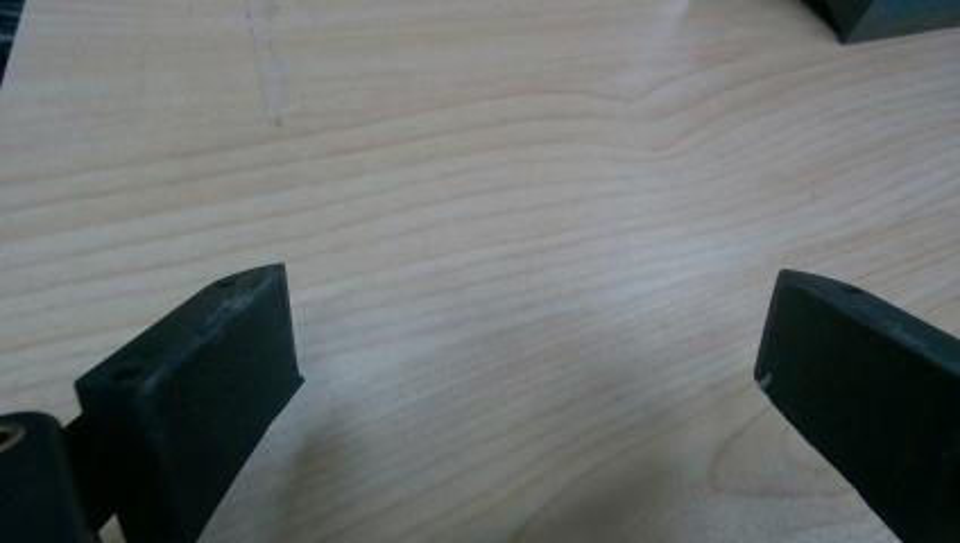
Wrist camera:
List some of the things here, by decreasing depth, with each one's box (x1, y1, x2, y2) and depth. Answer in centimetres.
black plastic object: [754, 272, 960, 543]; 8.2 cm
black plastic object: [0, 265, 303, 543]; 6.9 cm

